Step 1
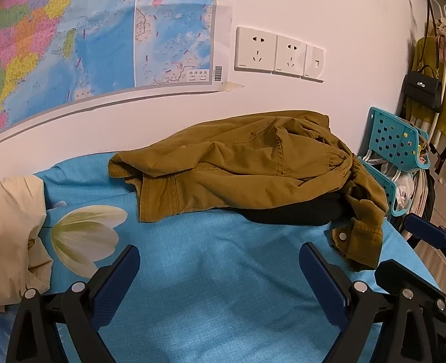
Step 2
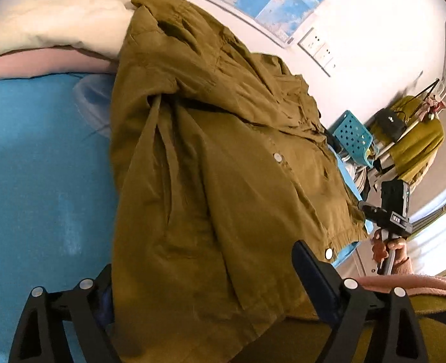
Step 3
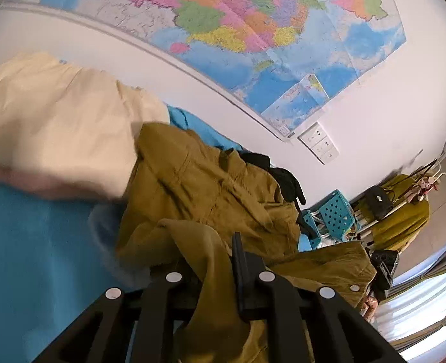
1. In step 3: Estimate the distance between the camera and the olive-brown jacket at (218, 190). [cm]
32.2
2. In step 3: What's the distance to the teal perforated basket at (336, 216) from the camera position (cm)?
96.1
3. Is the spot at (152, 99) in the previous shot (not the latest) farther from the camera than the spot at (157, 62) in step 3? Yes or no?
No.
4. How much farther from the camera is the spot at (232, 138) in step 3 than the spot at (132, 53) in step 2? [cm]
41.7
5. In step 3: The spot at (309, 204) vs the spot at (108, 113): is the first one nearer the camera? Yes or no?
No.
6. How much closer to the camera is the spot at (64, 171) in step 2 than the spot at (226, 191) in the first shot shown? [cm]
8.2
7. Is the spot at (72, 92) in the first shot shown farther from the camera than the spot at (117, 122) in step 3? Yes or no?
No.
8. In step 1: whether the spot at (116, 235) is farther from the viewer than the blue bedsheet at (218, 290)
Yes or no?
Yes.
